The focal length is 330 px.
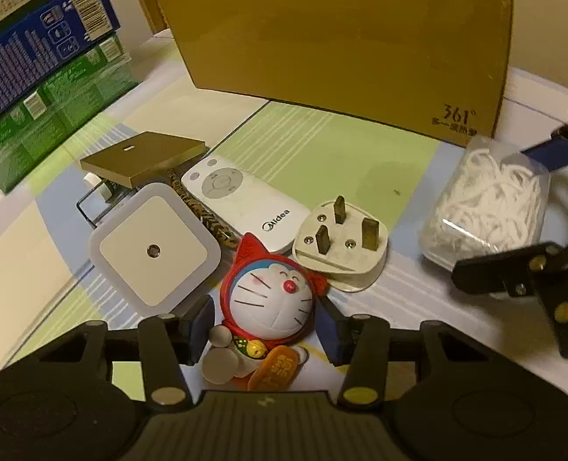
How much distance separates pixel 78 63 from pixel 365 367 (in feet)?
1.546

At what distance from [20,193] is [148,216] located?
308mm

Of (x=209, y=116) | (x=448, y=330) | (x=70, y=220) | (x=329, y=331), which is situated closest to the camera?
(x=448, y=330)

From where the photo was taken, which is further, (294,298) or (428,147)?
(428,147)

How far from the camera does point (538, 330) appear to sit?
136mm

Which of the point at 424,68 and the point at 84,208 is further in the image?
the point at 84,208

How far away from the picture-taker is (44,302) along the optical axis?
0.215m

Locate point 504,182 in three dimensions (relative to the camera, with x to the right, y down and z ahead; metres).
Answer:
(0.118, -0.025, 0.145)

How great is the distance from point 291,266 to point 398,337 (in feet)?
0.205

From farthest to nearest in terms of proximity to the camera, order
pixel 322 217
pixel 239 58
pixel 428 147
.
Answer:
pixel 239 58 > pixel 428 147 > pixel 322 217

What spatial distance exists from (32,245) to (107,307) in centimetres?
14.6

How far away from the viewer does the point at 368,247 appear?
17.0 centimetres

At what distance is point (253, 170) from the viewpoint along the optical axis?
25.8cm

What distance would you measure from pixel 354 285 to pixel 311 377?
0.056 meters

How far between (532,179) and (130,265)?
0.759 feet

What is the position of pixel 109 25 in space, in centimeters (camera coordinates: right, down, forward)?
(-23.8, -28.3, 34.0)

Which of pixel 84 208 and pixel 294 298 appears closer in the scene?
pixel 294 298

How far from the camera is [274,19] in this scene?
22.9 centimetres

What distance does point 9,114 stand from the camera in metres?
0.290

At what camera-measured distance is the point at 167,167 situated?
25.3 centimetres

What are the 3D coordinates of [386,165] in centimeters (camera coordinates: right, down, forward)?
(7.7, -4.8, 23.3)

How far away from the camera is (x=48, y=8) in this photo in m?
0.258

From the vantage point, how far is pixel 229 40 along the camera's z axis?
277 millimetres
